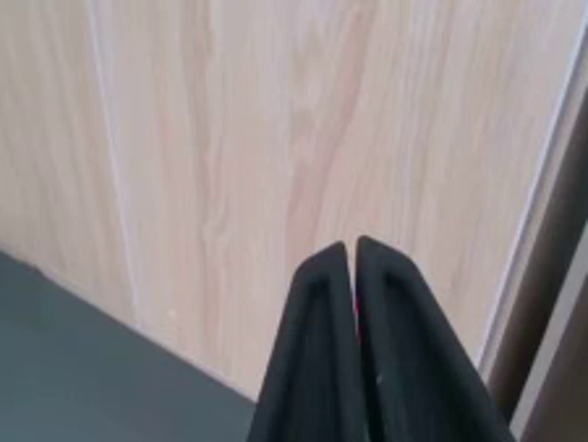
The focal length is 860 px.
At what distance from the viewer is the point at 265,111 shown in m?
0.77

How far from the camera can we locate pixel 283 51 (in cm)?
72.1

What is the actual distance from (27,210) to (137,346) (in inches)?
9.29

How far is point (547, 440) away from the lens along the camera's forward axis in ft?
3.30

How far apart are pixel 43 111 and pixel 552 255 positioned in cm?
55.7

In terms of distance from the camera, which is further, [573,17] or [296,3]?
[296,3]

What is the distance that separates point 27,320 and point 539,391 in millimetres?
710

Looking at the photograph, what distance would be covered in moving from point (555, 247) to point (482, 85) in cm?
18.7

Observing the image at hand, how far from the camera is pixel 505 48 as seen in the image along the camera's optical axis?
0.62m

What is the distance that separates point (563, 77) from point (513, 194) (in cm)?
11.1

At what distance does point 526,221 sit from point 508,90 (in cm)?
11.7

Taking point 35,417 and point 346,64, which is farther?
point 35,417

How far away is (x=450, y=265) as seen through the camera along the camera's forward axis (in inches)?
30.09

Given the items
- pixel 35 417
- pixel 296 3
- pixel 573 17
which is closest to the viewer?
pixel 573 17

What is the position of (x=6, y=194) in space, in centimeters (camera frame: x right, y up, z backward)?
(-37.3, 3.1, -109.5)

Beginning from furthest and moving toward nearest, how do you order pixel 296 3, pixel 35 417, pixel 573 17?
pixel 35 417 > pixel 296 3 > pixel 573 17

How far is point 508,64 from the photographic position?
24.60 inches

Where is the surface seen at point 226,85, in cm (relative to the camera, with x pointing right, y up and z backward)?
(-6.3, 11.8, -77.7)

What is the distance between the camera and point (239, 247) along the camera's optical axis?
35.53 inches

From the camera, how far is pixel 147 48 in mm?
802

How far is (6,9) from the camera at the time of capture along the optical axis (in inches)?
34.62

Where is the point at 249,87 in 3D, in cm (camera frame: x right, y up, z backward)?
(-4.1, 11.4, -76.4)
